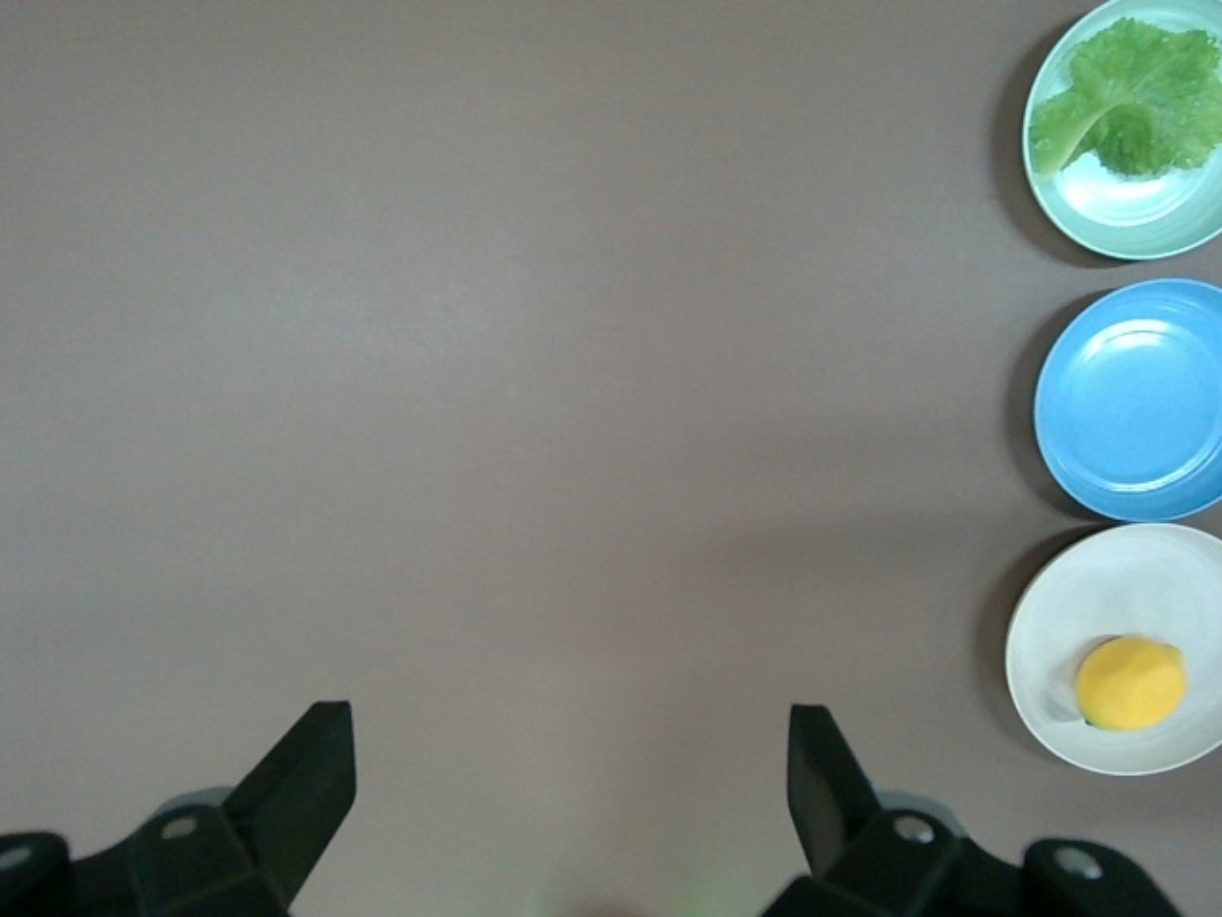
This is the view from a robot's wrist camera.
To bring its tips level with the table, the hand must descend 18.7 inches.
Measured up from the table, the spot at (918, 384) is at 0.0 inches.
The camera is 24.7 inches above the table.
